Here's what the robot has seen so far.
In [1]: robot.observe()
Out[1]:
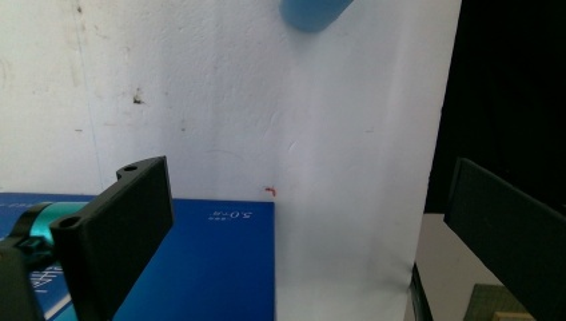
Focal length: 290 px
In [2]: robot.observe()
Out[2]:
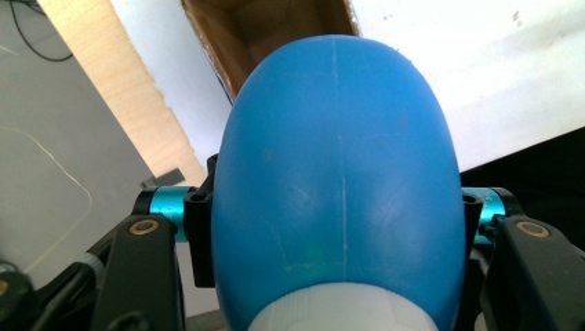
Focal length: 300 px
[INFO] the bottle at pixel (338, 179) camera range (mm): 68
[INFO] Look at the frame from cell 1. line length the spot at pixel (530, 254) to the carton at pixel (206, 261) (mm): 159
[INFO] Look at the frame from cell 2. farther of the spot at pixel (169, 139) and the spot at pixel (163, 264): spot at pixel (169, 139)
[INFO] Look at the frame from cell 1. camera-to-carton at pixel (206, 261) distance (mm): 179
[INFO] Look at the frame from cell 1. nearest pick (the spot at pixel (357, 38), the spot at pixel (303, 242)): spot at pixel (357, 38)
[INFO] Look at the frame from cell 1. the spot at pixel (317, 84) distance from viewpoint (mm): 240
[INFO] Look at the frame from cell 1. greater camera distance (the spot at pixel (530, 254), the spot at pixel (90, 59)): spot at pixel (90, 59)
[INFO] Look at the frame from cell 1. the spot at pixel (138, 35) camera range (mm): 224
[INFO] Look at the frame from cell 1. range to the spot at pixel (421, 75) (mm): 241
